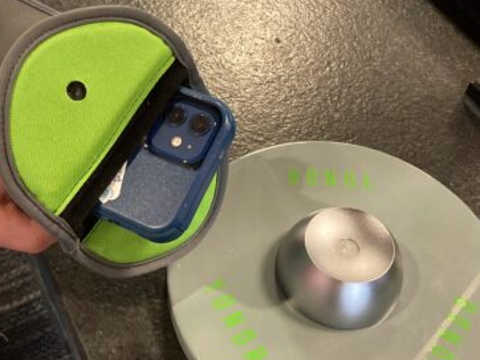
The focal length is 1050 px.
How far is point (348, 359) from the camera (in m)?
0.614
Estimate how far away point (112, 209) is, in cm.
50.2
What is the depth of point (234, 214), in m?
0.675
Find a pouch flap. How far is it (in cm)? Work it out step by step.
Pixel: (80, 105)
Endpoints: (24, 193), (133, 20)
Span in the image = √((133 − 24)² + (193 − 20)²) = 204 px
Physical span ≈ 9.7 cm
Depth = focal length × physical span ÷ span in the image = 1050 × 9.7 ÷ 204 = 49.9 cm
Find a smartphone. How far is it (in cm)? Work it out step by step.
Pixel: (170, 169)
Endpoints: (129, 229), (218, 100)
Span in the image = √((218 − 129)² + (229 − 100)²) = 157 px
Physical span ≈ 7.6 cm
Depth = focal length × physical span ÷ span in the image = 1050 × 7.6 ÷ 157 = 50.8 cm
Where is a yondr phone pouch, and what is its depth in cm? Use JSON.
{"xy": [36, 101], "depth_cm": 49.1}
